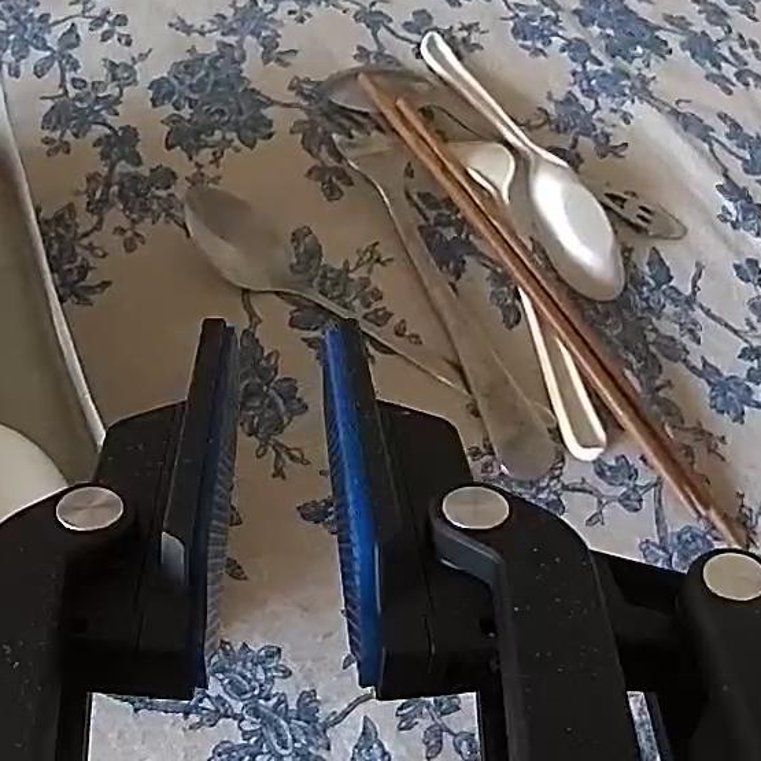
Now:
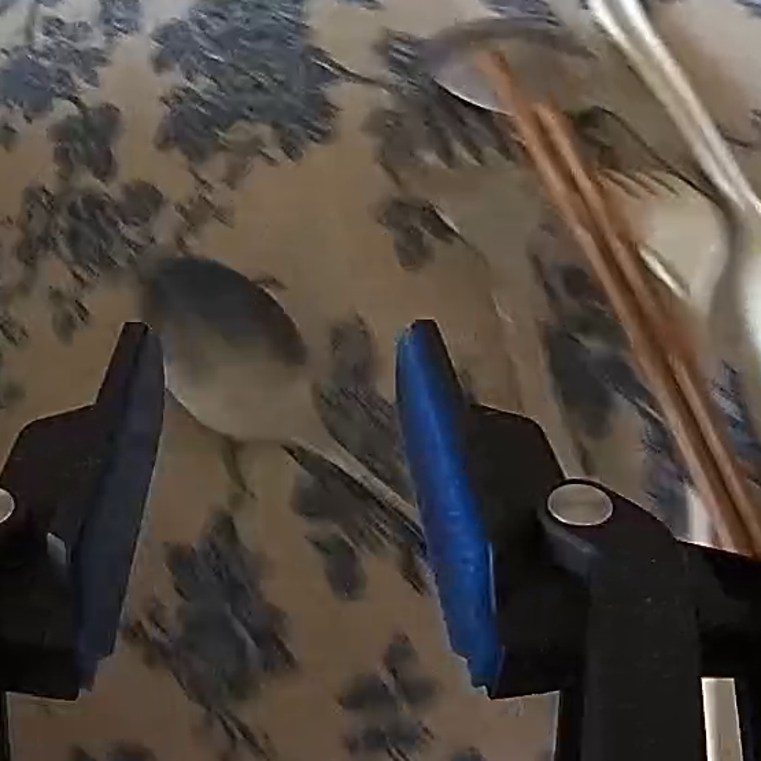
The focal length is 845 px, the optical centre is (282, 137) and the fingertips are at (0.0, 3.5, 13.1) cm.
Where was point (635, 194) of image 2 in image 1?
[461, 147]
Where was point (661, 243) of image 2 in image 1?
[479, 165]
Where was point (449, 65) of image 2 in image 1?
[338, 92]
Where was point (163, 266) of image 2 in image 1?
[183, 208]
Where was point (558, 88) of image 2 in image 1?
[409, 96]
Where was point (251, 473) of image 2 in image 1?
[258, 308]
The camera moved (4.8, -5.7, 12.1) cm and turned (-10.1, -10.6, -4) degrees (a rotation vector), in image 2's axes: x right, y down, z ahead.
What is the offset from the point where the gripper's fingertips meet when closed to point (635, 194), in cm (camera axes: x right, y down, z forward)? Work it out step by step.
Same point in image 1: (461, 147)
Lens distortion: significant, but it mostly cancels in the depth
With the camera's turn undone = (461, 147) rotated by (10.1, 10.6, 4) degrees = (641, 12)
Disparity in y = 12 - 194 = -182 px
Pixels from centre = 12 - 137 = -125 px
Depth = (focal length * move down - pixels from centre * move ahead) / disparity = (845 * (-5.7) - (-125) * 12.1) / (-182) = (-4816.5 - (-1512.5)) / (-182) = -3304 / (-182) = 18.2 cm
Right of the camera ~ 8.1 cm
Down from the camera ~ 1.3 cm
From the fingertips = (right, down, depth) - fingertips = (8.1, 1.3, 18.2) - (0.0, 3.5, 13.1) = (8.1, -2.2, 5.1) cm
Between the fingers? no
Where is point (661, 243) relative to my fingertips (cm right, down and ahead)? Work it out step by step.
Same point in image 1: (479, 165)
Lens distortion: significant, but it mostly cancels in the depth
With the camera's turn undone = (479, 165) rotated by (10.1, 10.6, 4) degrees = (659, 32)
Disparity in y = 32 - 243 = -211 px
Pixels from centre = 32 - 137 = -105 px
Depth = (focal length * move down - pixels from centre * move ahead) / disparity = (845 * (-5.7) - (-105) * 12.1) / (-211) = (-4816.5 - (-1270.5)) / (-211) = -3546 / (-211) = 16.8 cm
Right of the camera ~ 8.2 cm
Down from the camera ~ 2.3 cm
From the fingertips = (right, down, depth) - fingertips = (8.2, 2.3, 16.8) - (0.0, 3.5, 13.1) = (8.2, -1.2, 3.7) cm
Between the fingers? no
